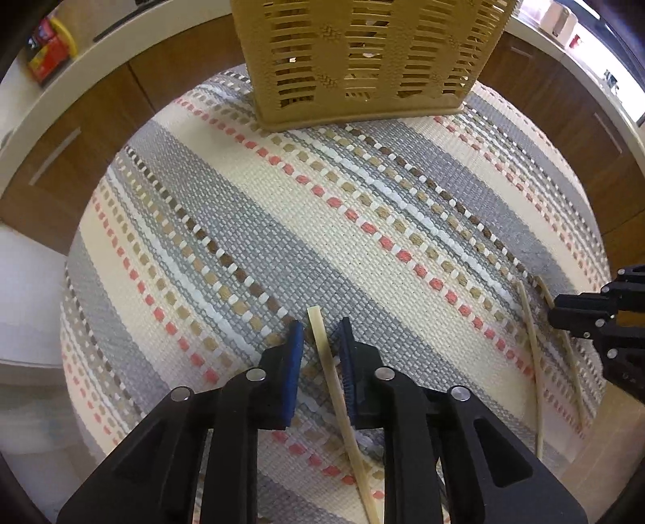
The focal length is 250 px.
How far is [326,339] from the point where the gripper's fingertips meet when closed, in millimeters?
5

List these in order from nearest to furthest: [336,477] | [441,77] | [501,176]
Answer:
[336,477] < [441,77] < [501,176]

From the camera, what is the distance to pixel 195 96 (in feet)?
0.573

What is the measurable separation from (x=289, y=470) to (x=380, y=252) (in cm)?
14.3

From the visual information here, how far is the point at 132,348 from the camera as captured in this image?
0.125 m

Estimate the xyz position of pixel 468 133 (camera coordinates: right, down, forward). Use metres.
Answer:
(0.126, -0.116, 0.164)

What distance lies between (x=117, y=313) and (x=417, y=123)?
27.0cm

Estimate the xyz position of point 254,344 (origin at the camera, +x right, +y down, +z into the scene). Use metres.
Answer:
(-0.037, 0.042, 0.128)

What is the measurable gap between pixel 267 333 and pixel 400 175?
0.129 m

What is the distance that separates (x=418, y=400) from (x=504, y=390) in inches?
4.55

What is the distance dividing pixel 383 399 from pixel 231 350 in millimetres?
90

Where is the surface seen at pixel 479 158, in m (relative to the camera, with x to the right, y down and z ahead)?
(0.128, -0.088, 0.158)

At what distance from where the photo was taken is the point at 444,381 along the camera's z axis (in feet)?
0.400

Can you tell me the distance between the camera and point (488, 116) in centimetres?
17.3

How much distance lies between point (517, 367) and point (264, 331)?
170 millimetres

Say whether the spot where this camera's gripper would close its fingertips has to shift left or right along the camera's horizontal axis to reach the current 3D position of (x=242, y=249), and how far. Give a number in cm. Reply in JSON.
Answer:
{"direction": "left", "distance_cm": 4.7}

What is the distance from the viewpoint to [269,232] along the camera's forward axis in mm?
143

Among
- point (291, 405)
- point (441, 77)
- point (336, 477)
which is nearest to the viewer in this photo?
point (291, 405)

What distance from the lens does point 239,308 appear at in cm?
13.2

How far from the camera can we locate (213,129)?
16.4 centimetres

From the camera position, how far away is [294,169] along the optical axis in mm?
153

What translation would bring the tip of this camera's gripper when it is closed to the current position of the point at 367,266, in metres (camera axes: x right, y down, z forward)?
(0.026, -0.035, 0.008)

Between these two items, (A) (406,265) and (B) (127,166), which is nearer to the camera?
(A) (406,265)

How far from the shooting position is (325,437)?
0.378ft

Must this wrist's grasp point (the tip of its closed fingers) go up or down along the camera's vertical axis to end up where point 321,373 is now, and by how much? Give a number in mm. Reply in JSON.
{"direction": "down", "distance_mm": 22}

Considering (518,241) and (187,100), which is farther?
(187,100)

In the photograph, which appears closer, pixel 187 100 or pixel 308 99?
pixel 308 99
